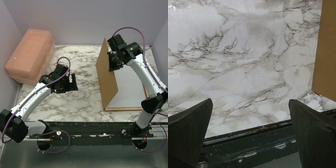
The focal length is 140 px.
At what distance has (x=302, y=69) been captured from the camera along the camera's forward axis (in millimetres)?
328

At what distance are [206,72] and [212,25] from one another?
3.30 inches

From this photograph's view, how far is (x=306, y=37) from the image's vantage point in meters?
0.298

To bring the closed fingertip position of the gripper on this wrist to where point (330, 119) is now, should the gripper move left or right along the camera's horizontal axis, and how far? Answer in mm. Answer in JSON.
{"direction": "right", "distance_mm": 52}

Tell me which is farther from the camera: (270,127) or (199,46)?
(270,127)

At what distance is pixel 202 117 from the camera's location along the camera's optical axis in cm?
12.3

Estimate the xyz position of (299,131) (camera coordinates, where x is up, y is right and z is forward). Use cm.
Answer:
(-4.0, 4.0, 11.4)

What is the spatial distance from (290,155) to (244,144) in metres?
0.189

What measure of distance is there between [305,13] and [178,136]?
30.3 centimetres

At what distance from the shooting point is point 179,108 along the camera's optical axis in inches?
10.64

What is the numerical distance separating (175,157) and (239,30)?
0.220 m

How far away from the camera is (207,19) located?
22.7 centimetres

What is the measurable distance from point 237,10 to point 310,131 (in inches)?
8.75

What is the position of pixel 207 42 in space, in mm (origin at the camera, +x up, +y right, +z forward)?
(72, -76, 240)

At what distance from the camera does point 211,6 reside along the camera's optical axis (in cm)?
22.2

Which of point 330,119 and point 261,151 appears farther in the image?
point 261,151

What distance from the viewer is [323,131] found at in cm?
7.5

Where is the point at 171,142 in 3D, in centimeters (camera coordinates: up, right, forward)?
(-3.2, -4.5, 7.6)

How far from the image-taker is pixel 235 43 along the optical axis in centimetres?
25.6

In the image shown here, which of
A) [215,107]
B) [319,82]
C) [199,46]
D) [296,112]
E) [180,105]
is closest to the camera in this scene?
[296,112]

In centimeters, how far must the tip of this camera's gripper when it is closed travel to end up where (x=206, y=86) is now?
15.1

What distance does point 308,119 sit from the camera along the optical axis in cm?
9.5

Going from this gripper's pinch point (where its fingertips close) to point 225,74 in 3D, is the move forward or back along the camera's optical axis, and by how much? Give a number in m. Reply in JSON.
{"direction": "forward", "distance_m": 0.123}

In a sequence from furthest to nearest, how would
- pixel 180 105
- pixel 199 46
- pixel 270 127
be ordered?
pixel 270 127 → pixel 180 105 → pixel 199 46

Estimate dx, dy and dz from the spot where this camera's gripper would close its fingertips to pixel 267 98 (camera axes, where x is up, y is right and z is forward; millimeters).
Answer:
(-15, 39, 181)

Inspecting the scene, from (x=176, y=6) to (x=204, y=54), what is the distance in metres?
0.079

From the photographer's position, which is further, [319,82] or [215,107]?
[319,82]
